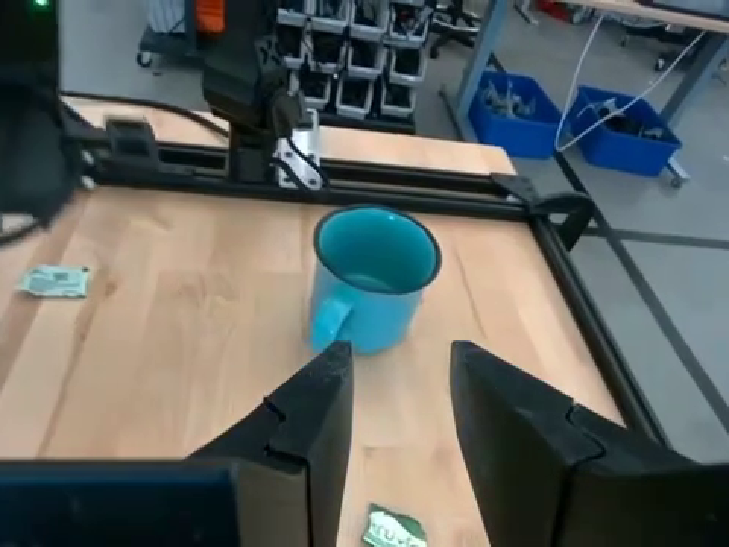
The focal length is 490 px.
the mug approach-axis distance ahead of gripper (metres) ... 0.35
